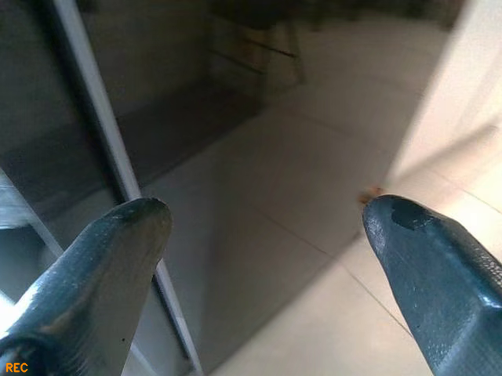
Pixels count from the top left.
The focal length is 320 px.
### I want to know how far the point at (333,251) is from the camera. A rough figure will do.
35 inches

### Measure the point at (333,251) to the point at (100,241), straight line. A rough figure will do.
34 inches

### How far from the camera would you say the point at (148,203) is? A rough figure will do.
4 inches

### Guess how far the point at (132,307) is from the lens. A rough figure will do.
3 inches

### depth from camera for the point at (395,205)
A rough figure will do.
3 inches

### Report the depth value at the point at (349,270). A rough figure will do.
34 inches

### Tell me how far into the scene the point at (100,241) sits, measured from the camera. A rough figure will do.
3 inches

